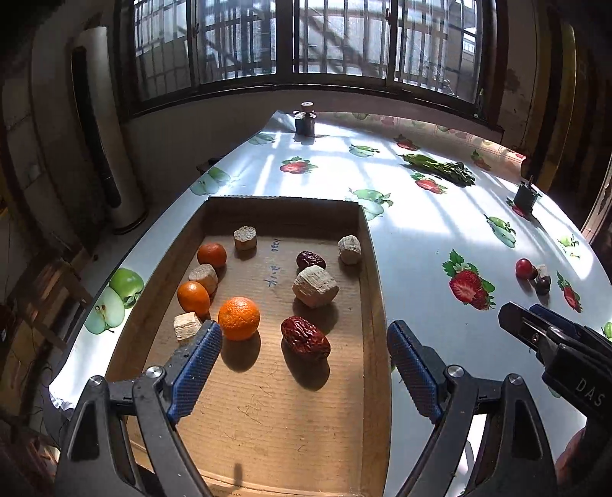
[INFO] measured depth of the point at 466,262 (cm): 25.6
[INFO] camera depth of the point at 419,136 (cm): 58.2
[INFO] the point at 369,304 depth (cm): 19.7
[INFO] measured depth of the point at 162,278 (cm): 20.6
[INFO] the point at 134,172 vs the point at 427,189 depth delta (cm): 112.2
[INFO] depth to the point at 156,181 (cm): 156.7
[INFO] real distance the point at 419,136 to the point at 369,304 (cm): 63.1
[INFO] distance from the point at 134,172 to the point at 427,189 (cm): 209.5
